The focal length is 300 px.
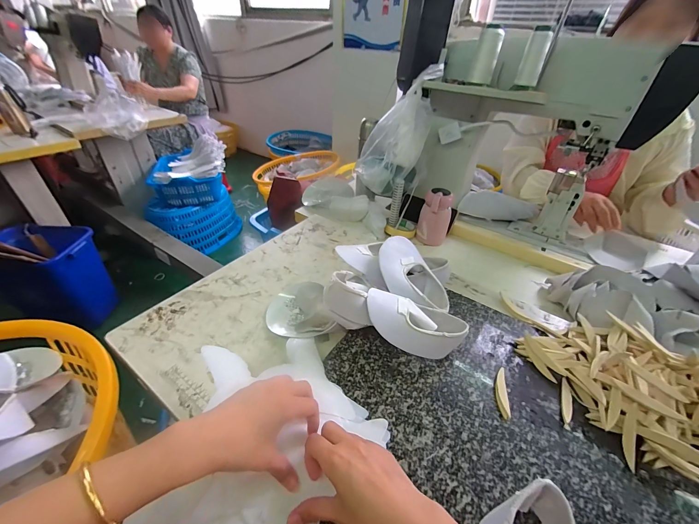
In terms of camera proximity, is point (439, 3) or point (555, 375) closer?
point (555, 375)

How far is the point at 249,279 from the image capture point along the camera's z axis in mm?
624

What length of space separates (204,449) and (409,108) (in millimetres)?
731

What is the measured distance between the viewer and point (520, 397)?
0.43m

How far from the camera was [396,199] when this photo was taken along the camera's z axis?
77.9 centimetres

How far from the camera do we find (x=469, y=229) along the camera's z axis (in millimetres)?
856

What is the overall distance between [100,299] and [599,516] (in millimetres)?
2283

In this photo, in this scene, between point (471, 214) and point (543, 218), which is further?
point (471, 214)

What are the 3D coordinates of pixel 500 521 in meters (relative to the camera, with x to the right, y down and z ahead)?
(0.146, 0.251, 0.288)

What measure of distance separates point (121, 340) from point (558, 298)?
823mm

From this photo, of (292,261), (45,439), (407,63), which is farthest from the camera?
(407,63)

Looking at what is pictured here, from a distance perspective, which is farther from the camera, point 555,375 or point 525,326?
point 525,326

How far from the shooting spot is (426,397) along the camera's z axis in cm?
42.0

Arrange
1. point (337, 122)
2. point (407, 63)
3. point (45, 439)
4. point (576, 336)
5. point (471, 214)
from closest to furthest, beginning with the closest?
point (45, 439), point (576, 336), point (407, 63), point (471, 214), point (337, 122)

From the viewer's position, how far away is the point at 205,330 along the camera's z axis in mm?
519

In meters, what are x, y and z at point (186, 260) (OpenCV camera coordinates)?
(-1.000, -0.008, 1.827)

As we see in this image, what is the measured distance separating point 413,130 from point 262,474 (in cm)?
71.0

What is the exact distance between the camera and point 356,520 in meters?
0.26

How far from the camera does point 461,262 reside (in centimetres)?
76.9

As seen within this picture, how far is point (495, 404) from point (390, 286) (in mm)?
221

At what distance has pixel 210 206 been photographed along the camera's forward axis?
2.12 m

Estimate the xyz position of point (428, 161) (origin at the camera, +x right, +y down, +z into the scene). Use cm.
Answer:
(22.8, -29.1, 86.2)

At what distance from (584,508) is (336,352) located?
0.34 m
